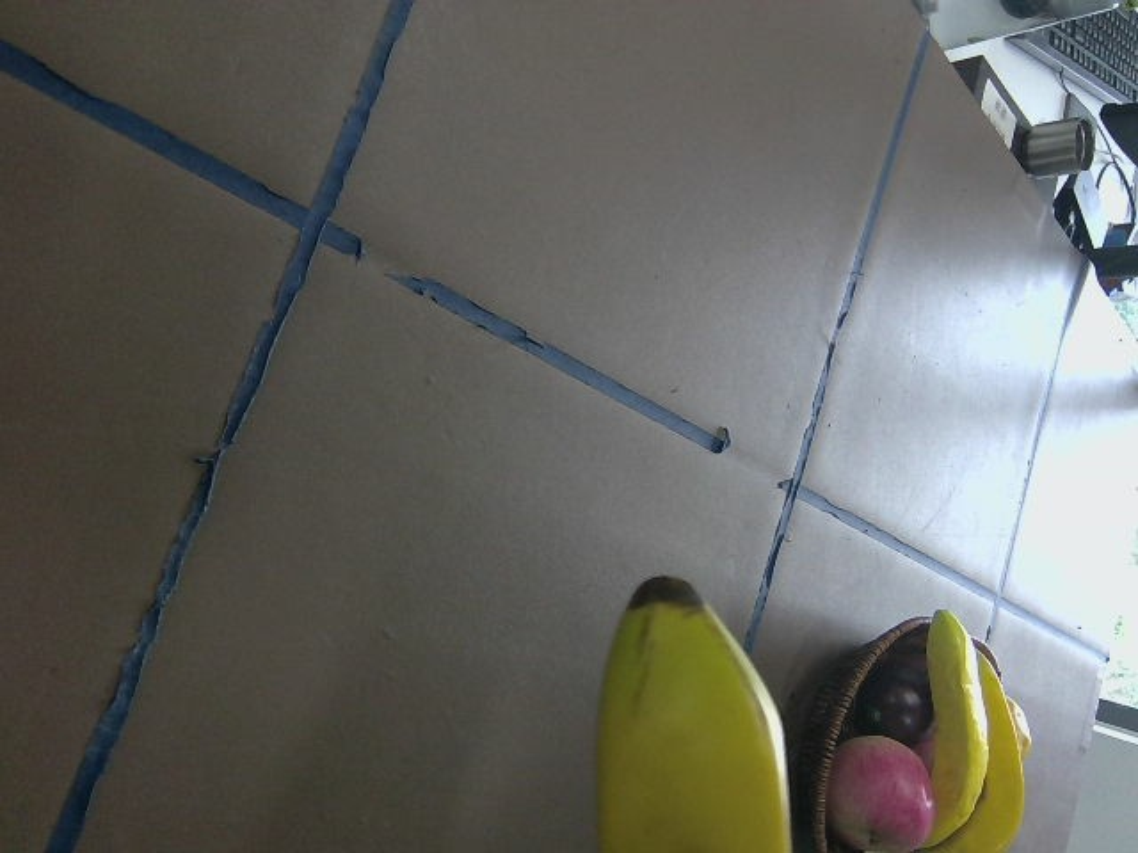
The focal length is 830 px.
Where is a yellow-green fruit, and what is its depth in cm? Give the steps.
Location: (953, 676)
Edge pixels: (937, 727), (985, 727)
Size in the image = 985 - 937 = 48 px
Real size: about 3.5 cm
Distance from the camera = focal length * real size / size in the image = 830 * 3.5 / 48 = 60.5 cm
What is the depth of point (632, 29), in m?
0.469
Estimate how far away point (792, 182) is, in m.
0.574
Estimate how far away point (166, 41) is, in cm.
31.8
